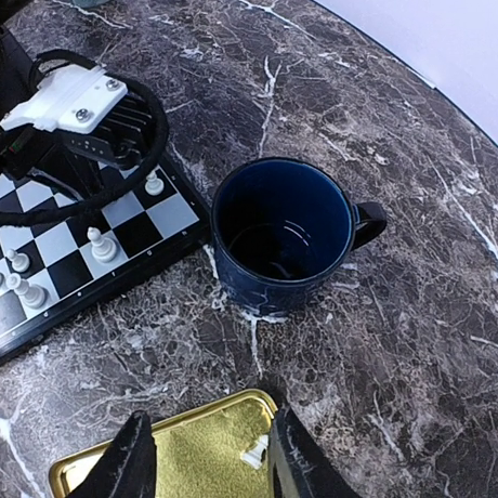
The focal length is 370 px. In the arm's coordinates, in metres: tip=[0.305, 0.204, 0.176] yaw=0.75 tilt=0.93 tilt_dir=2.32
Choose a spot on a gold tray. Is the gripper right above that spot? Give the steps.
Gold tray: at (202, 443)
Spot straight below the gripper: (213, 423)
Offset right in the picture: about -0.007 m
Offset up in the picture: about -0.015 m
Picture right, in the arm's axes = (cos(yaw), sin(yaw)) = (cos(0.75), sin(0.75)) = (0.732, 0.682)
Picture up, in the arm's axes = (-sin(yaw), cos(yaw)) = (-0.682, 0.732)
Move = offset right * picture right + offset up * picture up = -0.007 * (0.732, 0.682) + (-0.015) * (-0.682, 0.732) = (0.005, -0.016) m
Goal = tip + move = (0.305, 0.204) + (0.005, -0.016) = (0.310, 0.188) m
Length of the move = sqrt(0.005^2 + (-0.016)^2) = 0.017 m
Lined up (within 0.02 m)? 0.017 < 0.02, so yes
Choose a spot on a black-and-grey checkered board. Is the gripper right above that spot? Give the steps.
Black-and-grey checkered board: at (157, 230)
Spot straight below the gripper: (213, 423)
Offset right in the picture: about -0.044 m
Offset up in the picture: about 0.146 m
Picture right, in the arm's axes = (cos(yaw), sin(yaw)) = (cos(0.75), sin(0.75)) = (0.732, 0.682)
Picture up, in the arm's axes = (-sin(yaw), cos(yaw)) = (-0.682, 0.732)
Move = offset right * picture right + offset up * picture up = -0.044 * (0.732, 0.682) + 0.146 * (-0.682, 0.732) = (-0.132, 0.077) m
Goal = tip + move = (0.305, 0.204) + (-0.132, 0.077) = (0.173, 0.281) m
Length of the move = sqrt((-0.132)^2 + 0.077^2) = 0.153 m
Lined up (within 0.02 m)? 0.153 >= 0.02, so no
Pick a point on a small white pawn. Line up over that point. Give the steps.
Small white pawn: at (20, 260)
Spot straight below the gripper: (213, 423)
Offset right in the picture: about -0.158 m
Offset up in the picture: about 0.117 m
Picture right, in the arm's axes = (cos(yaw), sin(yaw)) = (cos(0.75), sin(0.75)) = (0.732, 0.682)
Picture up, in the arm's axes = (-sin(yaw), cos(yaw)) = (-0.682, 0.732)
Move = offset right * picture right + offset up * picture up = -0.158 * (0.732, 0.682) + 0.117 * (-0.682, 0.732) = (-0.195, -0.022) m
Goal = tip + move = (0.305, 0.204) + (-0.195, -0.022) = (0.110, 0.182) m
Length of the move = sqrt((-0.195)^2 + (-0.022)^2) = 0.196 m
Lined up before moving (within 0.02 m)? 0.196 >= 0.02, so no
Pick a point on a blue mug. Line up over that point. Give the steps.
Blue mug: at (287, 226)
Spot straight below the gripper: (213, 423)
Offset right in the picture: about 0.059 m
Offset up in the picture: about 0.144 m
Picture right, in the arm's axes = (cos(yaw), sin(yaw)) = (cos(0.75), sin(0.75)) = (0.732, 0.682)
Picture up, in the arm's axes = (-sin(yaw), cos(yaw)) = (-0.682, 0.732)
Move = offset right * picture right + offset up * picture up = 0.059 * (0.732, 0.682) + 0.144 * (-0.682, 0.732) = (-0.055, 0.146) m
Goal = tip + move = (0.305, 0.204) + (-0.055, 0.146) = (0.250, 0.350) m
Length of the move = sqrt((-0.055)^2 + 0.146^2) = 0.156 m
Lined up before moving (within 0.02 m)? 0.156 >= 0.02, so no
